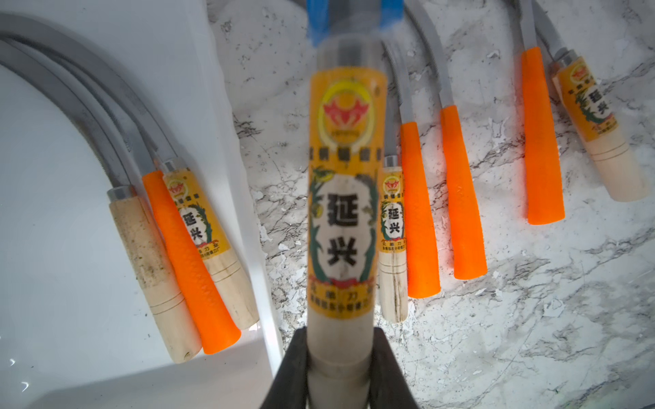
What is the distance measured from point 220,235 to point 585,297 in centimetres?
38.0

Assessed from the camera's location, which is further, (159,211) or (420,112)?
(420,112)

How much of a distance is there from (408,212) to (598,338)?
0.282 m

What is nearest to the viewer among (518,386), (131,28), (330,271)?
(330,271)

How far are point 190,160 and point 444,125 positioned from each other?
21.5 cm

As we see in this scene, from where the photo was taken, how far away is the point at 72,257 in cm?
18.2

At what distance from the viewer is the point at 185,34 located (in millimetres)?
172

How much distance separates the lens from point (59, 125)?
16.8 centimetres

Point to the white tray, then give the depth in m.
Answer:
(63, 300), 0.186 m

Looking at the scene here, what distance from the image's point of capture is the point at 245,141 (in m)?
0.189

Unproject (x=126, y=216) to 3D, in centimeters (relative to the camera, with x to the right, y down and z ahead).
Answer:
(-14.7, 0.6, 16.6)

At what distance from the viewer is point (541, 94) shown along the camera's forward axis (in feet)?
0.637

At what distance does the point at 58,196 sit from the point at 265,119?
16.6 cm

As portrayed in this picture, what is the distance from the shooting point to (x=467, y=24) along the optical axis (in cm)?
19.5

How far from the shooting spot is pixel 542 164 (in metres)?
0.203

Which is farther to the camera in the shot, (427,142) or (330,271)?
(427,142)

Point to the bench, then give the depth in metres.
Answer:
(497, 336), 0.246 metres

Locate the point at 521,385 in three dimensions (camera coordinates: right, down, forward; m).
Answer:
(0.217, 0.189, 0.260)

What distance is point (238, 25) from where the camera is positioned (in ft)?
0.577
